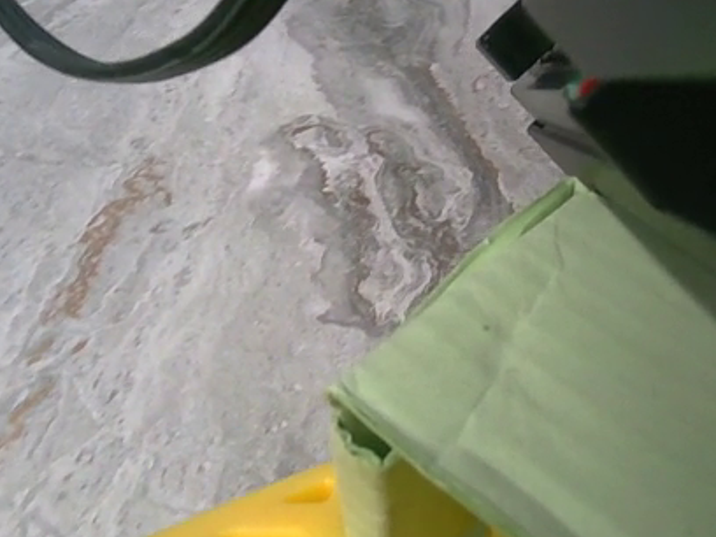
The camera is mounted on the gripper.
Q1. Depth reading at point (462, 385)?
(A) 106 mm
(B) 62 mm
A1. B

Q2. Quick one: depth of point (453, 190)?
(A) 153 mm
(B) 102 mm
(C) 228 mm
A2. C

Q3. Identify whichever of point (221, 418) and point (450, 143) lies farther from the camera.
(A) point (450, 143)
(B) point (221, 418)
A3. A

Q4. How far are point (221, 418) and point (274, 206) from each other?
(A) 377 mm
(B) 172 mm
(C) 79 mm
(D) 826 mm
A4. C

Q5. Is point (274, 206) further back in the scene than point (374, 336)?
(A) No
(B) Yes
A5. B

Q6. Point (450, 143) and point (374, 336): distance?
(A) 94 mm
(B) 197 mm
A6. A

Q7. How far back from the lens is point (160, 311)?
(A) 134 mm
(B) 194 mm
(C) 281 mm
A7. B

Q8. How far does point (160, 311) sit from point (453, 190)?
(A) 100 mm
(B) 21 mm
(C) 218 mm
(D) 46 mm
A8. A

